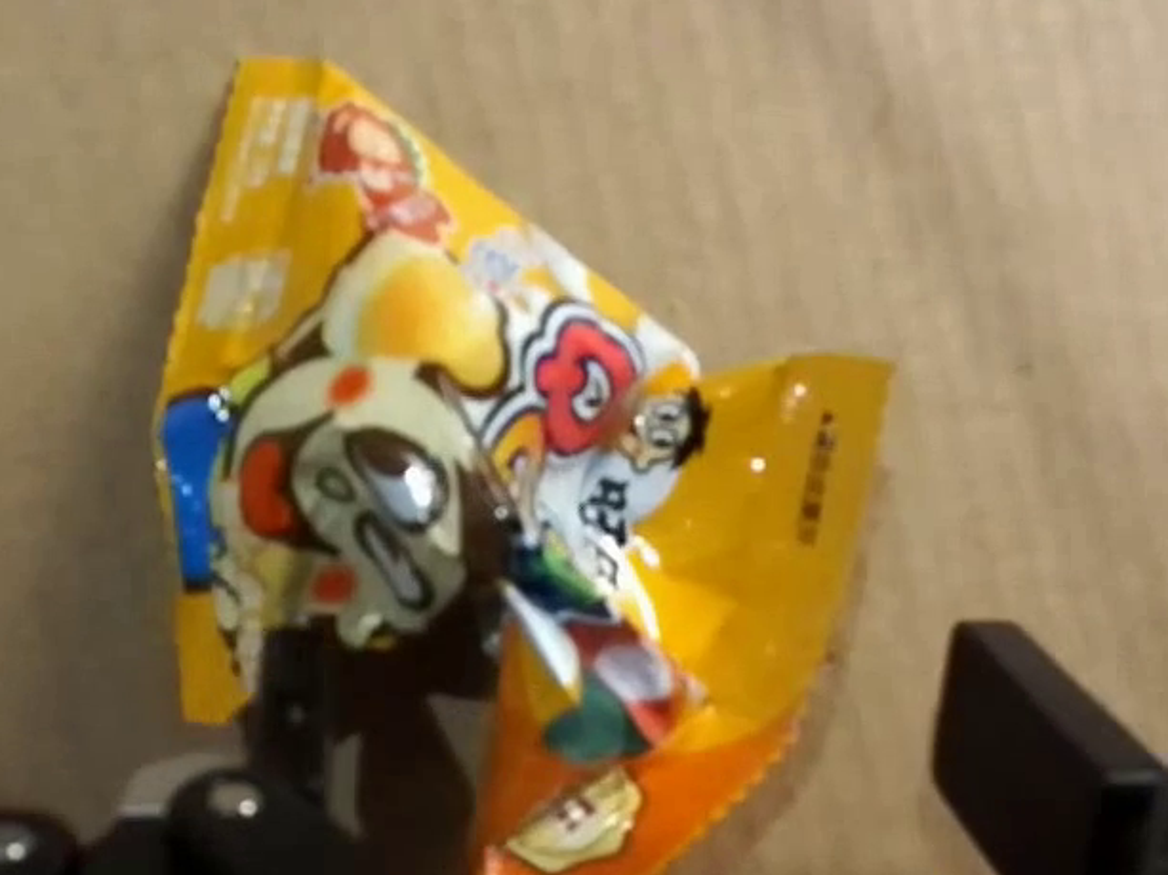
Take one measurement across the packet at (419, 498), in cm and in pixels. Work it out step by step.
Physical span ~ 8.8 cm
Endpoints: (167, 363), (798, 703)
Span in the image = sqrt((798 - 167)**2 + (703 - 363)**2) = 717 px
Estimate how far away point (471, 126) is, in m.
0.192
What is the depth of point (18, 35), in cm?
18.3
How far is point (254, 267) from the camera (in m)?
0.171
